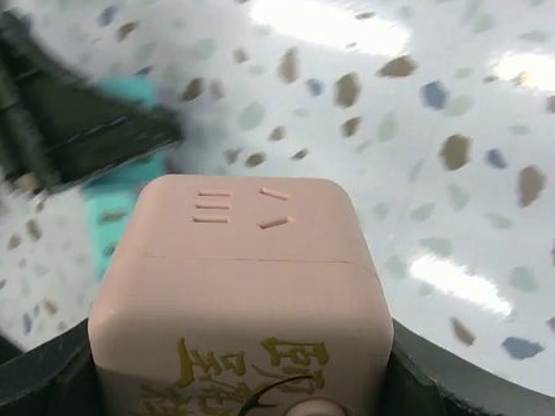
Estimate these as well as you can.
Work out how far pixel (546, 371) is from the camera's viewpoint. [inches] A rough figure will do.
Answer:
11 inches
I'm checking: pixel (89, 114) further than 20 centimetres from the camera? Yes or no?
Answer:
yes
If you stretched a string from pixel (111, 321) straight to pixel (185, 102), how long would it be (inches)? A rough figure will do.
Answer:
11 inches
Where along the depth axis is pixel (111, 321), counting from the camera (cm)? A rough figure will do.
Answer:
9 centimetres
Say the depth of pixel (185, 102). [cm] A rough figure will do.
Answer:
35 centimetres
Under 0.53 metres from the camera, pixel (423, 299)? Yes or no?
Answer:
yes
